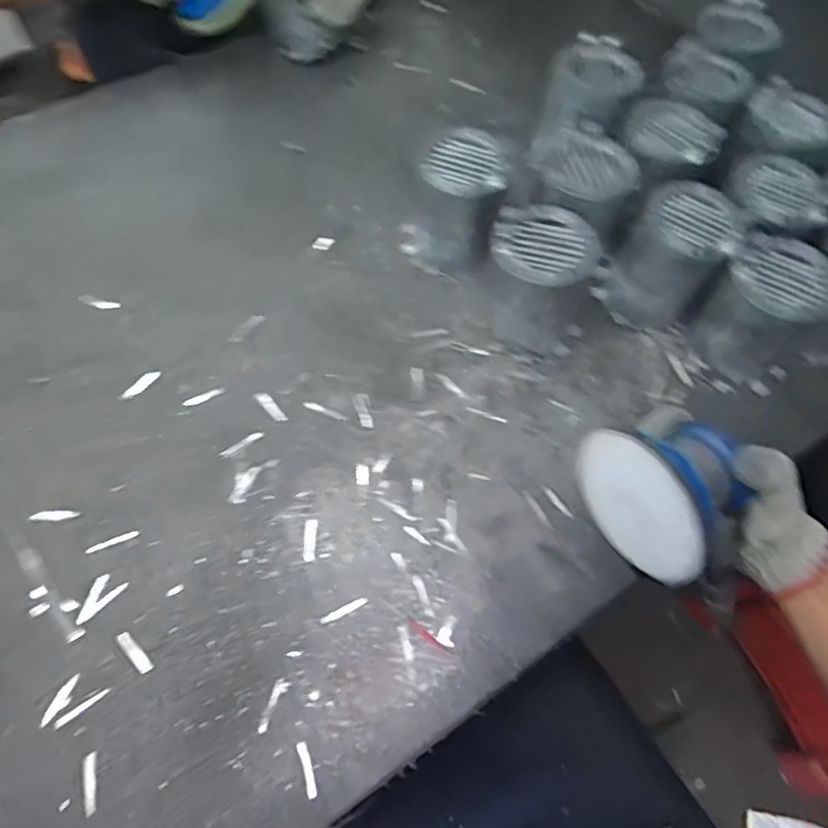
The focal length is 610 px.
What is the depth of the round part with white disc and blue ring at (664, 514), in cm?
44.0
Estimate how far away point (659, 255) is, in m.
0.542
